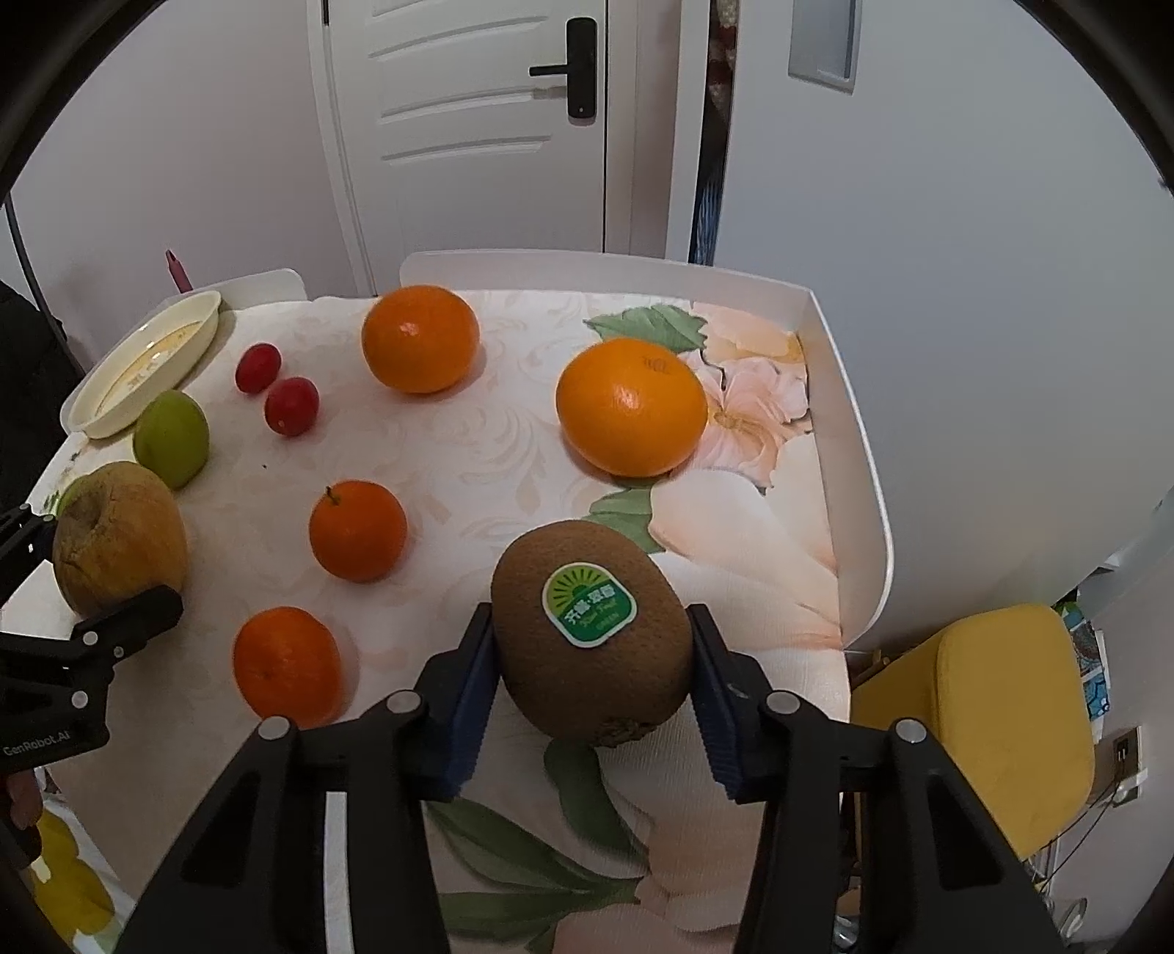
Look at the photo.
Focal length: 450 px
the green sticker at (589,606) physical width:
0.7 inches.
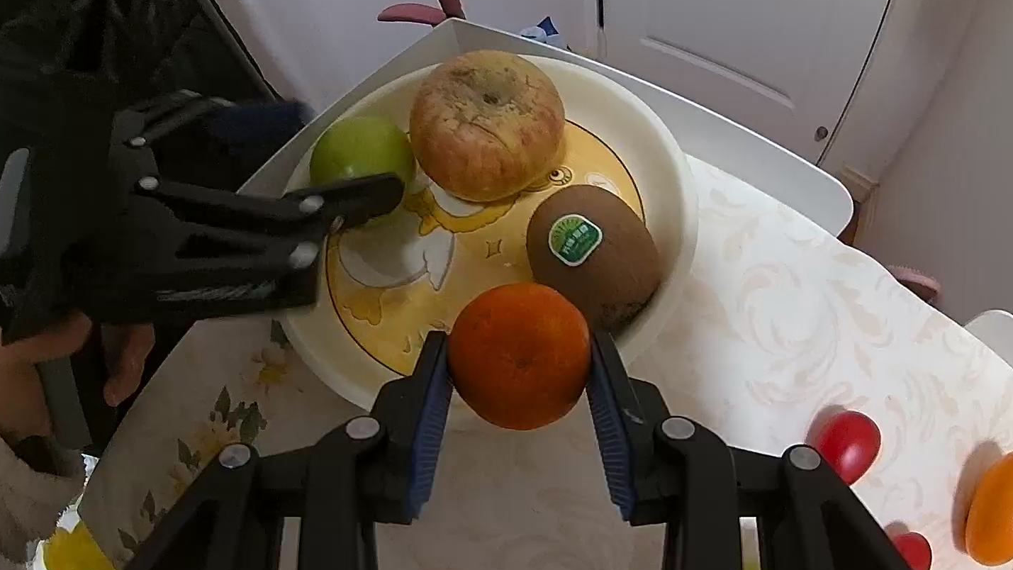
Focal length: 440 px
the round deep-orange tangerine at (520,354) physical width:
1.4 inches.
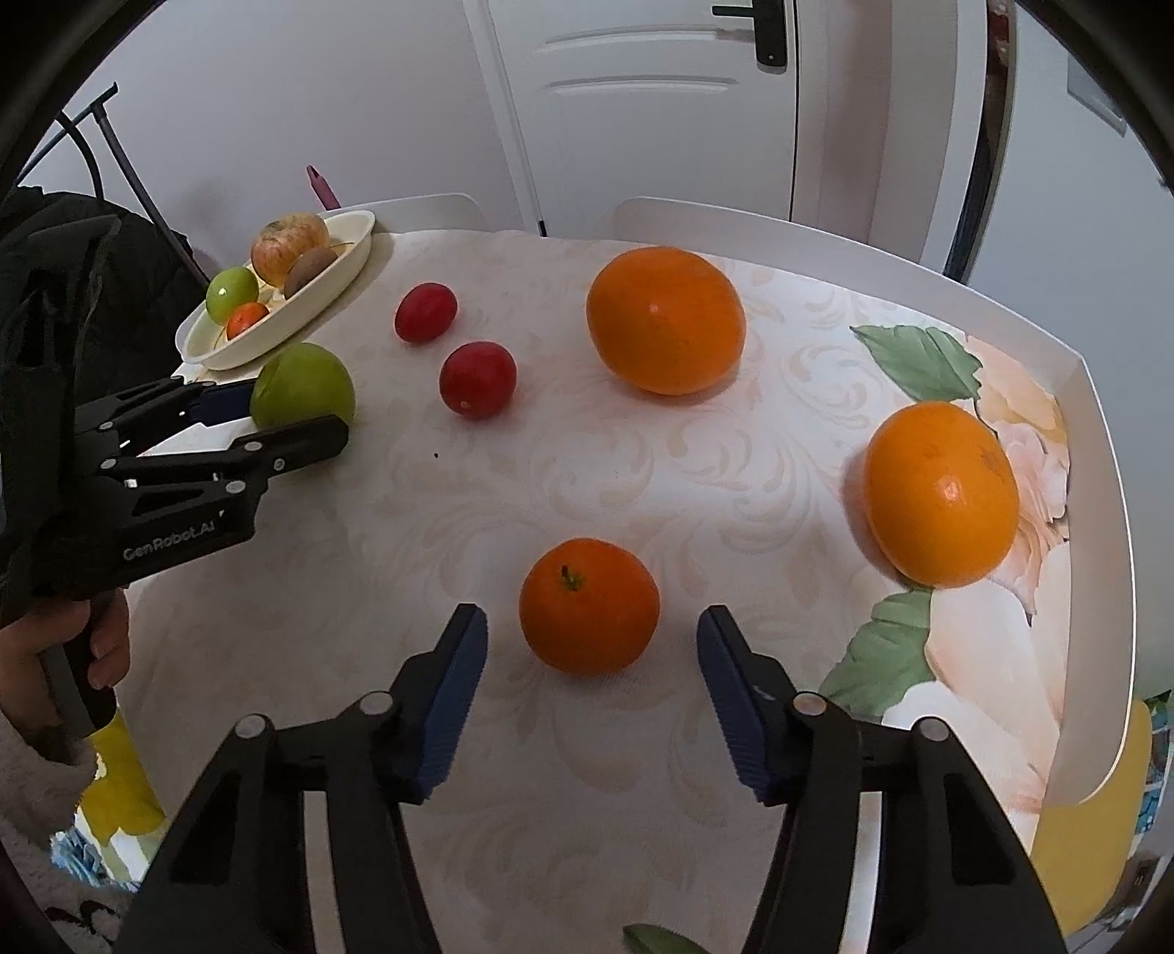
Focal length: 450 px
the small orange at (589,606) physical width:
1.4 inches.
